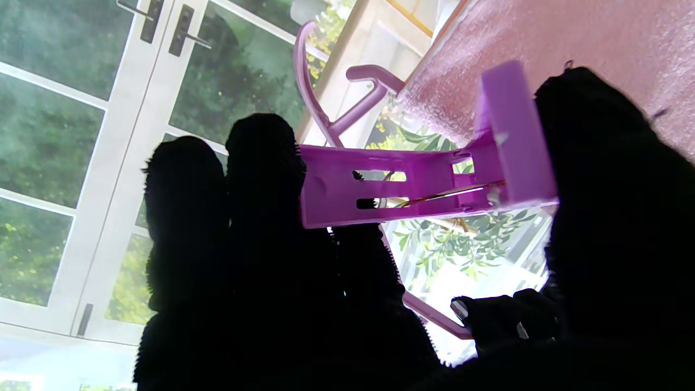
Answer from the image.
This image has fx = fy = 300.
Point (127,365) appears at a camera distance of 56.7cm.
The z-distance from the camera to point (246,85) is 49.4cm.
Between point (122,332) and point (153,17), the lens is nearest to point (153,17).
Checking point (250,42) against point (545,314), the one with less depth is point (545,314).
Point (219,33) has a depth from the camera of 46.3cm.
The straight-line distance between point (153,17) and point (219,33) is 9.1cm.
